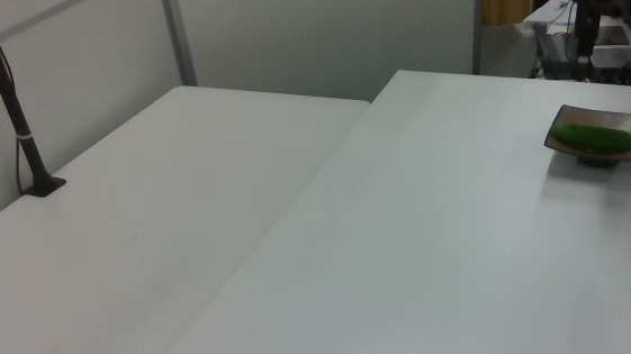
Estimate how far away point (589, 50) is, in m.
1.162
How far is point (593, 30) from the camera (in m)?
1.144
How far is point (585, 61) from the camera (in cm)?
119.3
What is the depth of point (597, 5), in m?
1.149
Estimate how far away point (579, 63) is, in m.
1.199
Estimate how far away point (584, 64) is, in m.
1.198
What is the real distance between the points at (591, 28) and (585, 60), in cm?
6.2
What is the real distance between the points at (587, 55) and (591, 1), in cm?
8.8
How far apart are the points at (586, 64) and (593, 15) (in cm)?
8.4
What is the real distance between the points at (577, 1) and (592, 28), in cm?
5.8
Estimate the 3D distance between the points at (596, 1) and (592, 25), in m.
0.043
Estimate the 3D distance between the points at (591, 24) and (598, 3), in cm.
3.9
